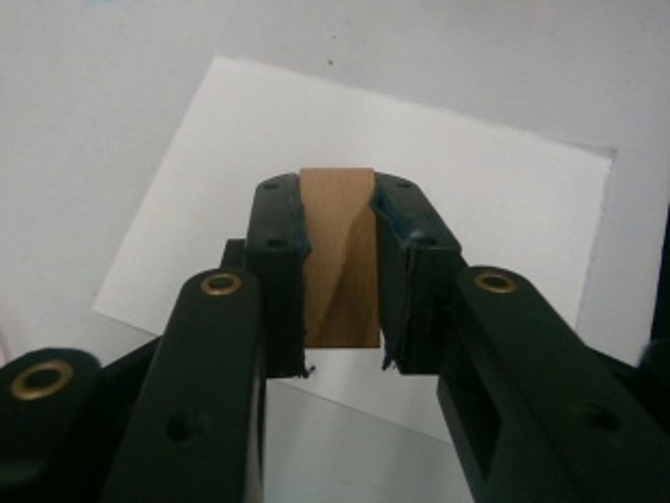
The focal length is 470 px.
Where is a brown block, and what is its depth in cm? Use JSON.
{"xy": [336, 188], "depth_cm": 10.0}
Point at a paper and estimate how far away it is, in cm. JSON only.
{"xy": [512, 185], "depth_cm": 15.7}
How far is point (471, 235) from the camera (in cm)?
15.3
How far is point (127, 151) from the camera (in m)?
0.170
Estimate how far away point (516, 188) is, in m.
0.157
